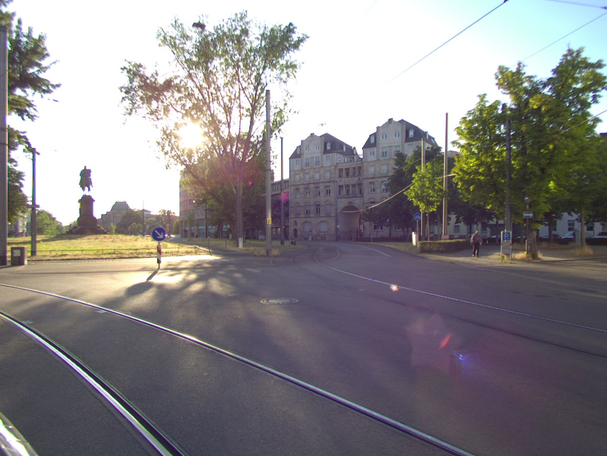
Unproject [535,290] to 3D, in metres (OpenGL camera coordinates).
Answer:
(5.85, -1.52, -9.74)

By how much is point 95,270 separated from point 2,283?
3.33 metres

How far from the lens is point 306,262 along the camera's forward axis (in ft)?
65.3

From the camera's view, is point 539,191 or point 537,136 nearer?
point 537,136

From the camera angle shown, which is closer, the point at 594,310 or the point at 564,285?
the point at 594,310

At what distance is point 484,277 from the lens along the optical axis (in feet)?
40.9

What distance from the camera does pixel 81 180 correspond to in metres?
61.2

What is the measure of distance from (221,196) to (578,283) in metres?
39.6

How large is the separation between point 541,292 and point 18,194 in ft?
274

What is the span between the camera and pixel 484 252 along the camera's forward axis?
28.1 m

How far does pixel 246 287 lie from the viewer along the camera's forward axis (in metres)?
9.88

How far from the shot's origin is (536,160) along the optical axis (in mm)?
21431

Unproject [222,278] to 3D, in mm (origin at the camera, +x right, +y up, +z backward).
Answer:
(-2577, -1554, -12430)

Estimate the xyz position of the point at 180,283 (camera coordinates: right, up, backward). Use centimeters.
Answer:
(-343, -150, -1094)

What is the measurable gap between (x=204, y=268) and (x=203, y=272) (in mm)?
2246

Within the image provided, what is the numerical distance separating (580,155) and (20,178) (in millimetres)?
84571

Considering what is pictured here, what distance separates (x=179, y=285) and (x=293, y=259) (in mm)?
12031

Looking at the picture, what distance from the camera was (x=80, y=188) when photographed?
62.6 metres

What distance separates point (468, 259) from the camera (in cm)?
2125

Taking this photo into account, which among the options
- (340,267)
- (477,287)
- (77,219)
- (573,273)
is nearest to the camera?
(477,287)

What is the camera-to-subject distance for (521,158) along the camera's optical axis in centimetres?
2255

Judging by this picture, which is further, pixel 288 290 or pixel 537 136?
pixel 537 136

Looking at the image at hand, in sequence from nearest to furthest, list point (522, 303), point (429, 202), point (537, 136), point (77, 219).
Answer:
point (522, 303)
point (537, 136)
point (429, 202)
point (77, 219)
